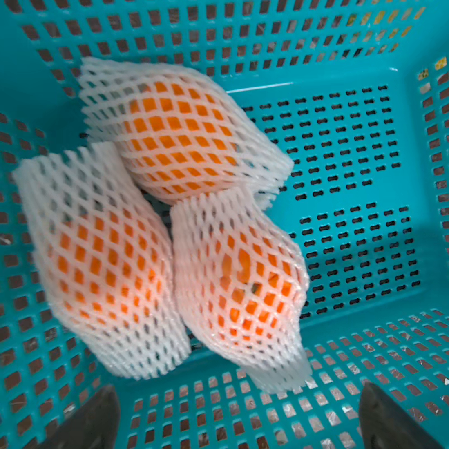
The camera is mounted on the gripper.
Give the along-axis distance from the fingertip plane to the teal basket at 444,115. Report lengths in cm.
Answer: 17.3 centimetres.
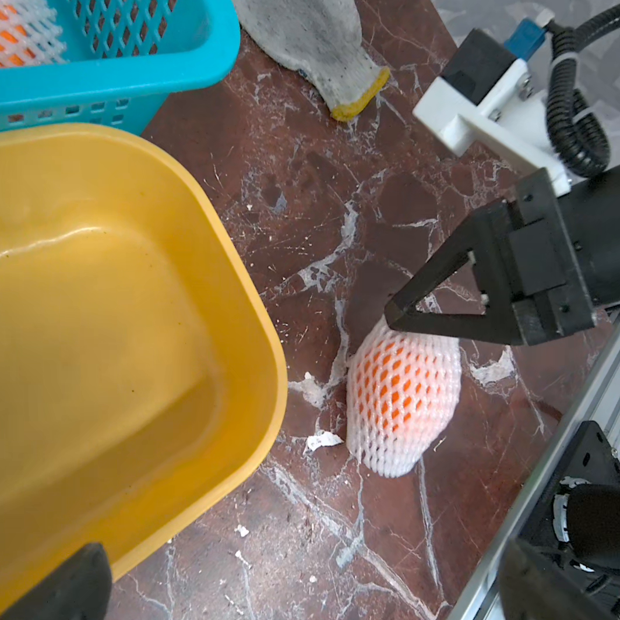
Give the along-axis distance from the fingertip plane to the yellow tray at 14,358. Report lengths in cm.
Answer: 11.0 centimetres.
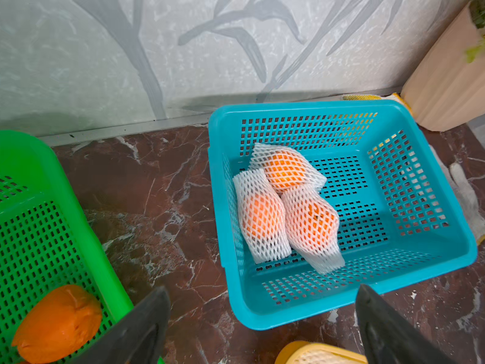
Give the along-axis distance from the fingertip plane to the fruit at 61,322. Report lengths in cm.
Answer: 6.2 centimetres.
